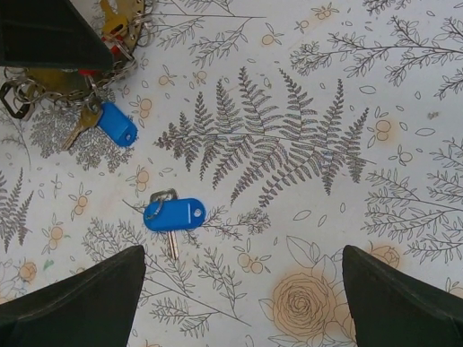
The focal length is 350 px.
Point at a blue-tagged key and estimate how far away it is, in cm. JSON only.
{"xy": [114, 123], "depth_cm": 28.9}
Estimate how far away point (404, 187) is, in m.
0.213
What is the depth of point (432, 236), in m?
0.205
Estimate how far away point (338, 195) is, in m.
0.225
